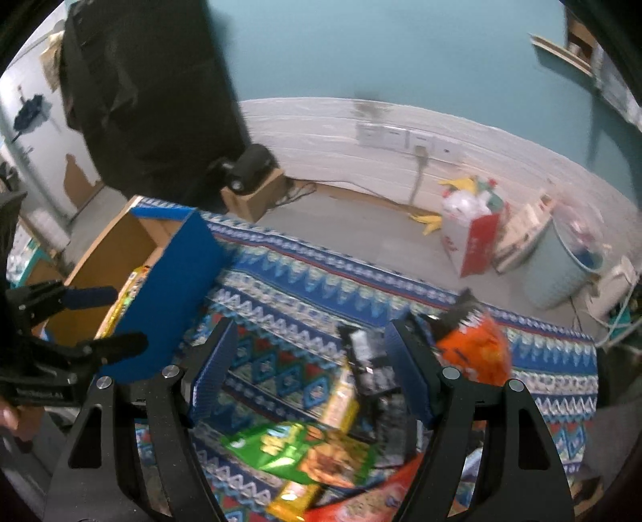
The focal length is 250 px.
> Give me the depth of the red-and-white bag at (474, 237). Use cm. Format: JSON
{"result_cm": 54.7}
> What's the camera depth reading for the yellow pack at (341, 398)? Use cm. Format: JSON
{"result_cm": 22.7}
> Depth to the orange bag at (478, 349), please. Use cm. Format: JSON
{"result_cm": 18.9}
> Please verify whether the lens is less than 30 cm from the spot at (401, 92). Format: JSON
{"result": false}
> Along the camera's viewing axis, how much farther is the blue patterned cloth at (305, 281) than the green bag at (297, 450)? Use cm. Format: JSON
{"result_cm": 16.9}
> 79 cm: is the spot at (149, 227) farther than that from the camera? Format: JSON
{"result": false}
> Can you estimate how far the green bag at (297, 450) is from the yellow pack at (341, 398)? Use cm. Format: JSON
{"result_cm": 7.6}
